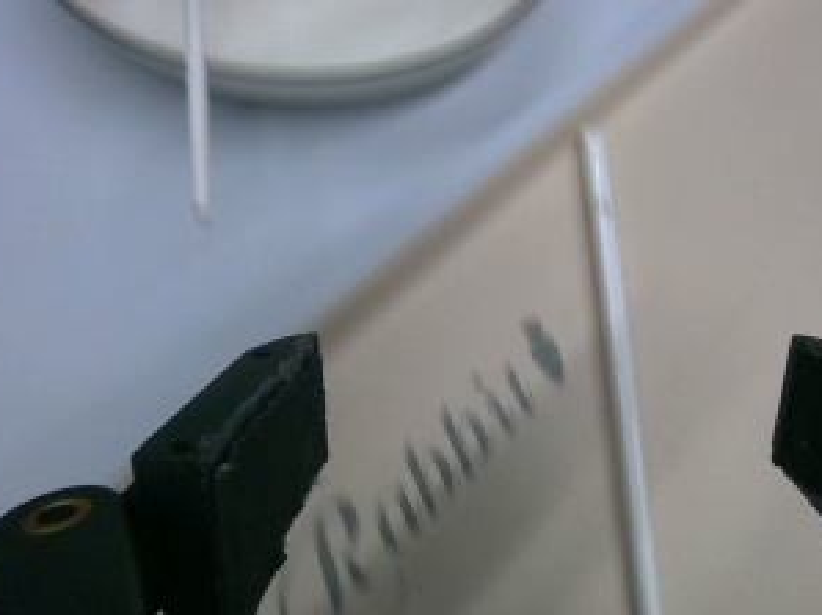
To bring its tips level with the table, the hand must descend 6.2 centimeters.
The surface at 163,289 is 0.0 centimeters above the table.
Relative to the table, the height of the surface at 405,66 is 2.7 centimeters.
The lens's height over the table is 16.8 centimeters.
